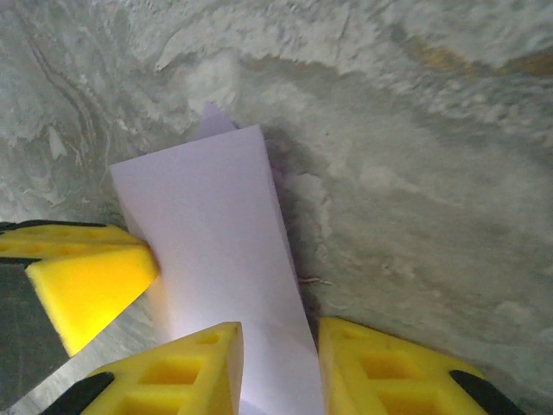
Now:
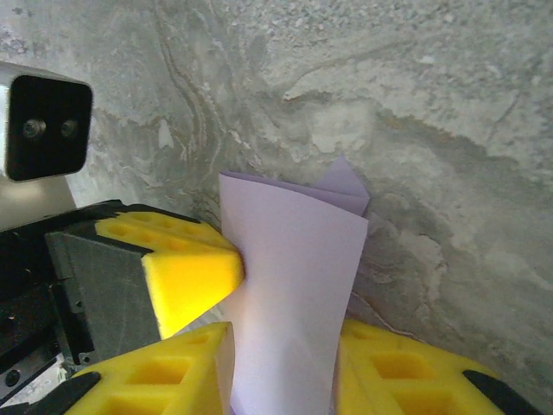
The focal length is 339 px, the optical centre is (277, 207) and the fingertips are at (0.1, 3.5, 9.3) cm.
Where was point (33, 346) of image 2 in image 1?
out of view
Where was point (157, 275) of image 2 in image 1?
[49, 284]
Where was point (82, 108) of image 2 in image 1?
out of view
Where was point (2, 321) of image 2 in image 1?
out of view
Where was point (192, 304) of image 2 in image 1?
[100, 311]
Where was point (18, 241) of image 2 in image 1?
out of view
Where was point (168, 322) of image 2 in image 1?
[73, 335]
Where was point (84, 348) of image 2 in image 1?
out of view
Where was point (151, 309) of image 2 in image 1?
[50, 325]
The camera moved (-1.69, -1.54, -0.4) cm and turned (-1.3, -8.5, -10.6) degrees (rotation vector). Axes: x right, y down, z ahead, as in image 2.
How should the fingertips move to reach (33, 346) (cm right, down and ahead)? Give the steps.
In image 1: out of view, so can't triangulate
Estimated depth ≈ 13.8 cm
Right of the camera ≈ -10.1 cm
Down from the camera ≈ 5.7 cm
From the fingertips = (right, down, depth) - fingertips = (-10.1, 5.7, 13.8) - (0.1, 3.5, 9.3) = (-10.2, 2.2, 4.5) cm
Is that point where the fingertips would close? no
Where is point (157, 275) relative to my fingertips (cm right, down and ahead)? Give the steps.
In image 1: (49, 284)
Lens distortion: small
Corrected for the turn = (49, 284) rotated by (1.3, 8.5, 10.6) degrees = (108, 235)
Parallax in x = 108 - 157 = -49 px
Pixels from centre = 108 - 277 = -169 px
Depth = (focal length × move right - pixels from centre × move ahead) / parallax = (339 × (-1.69) - (-169) × (-0.4)) / (-49) = (-572.91 - 67.6) / (-49) = -640.51 / (-49) = 13.1 cm
Right of the camera = (x - centre x) × depth / focal length = (157 - 277) × 13.1 / 339 = -4.6 cm
Down from the camera = (y - centre y) × depth / focal length = (275 - 207) × 13.1 / 339 = 2.6 cm
From the fingertips = (right, down, depth) - fingertips = (-4.6, 2.6, 13.1) - (0.1, 3.5, 9.3) = (-4.7, -0.9, 3.8) cm
Is that point where the fingertips would close? no
